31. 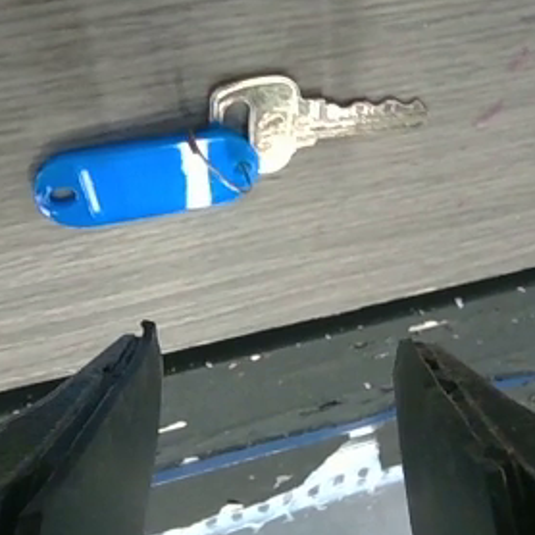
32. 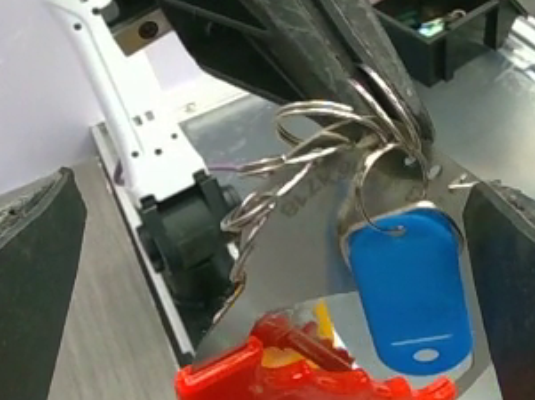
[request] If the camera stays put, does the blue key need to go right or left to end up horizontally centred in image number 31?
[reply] right
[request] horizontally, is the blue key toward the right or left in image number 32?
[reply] right
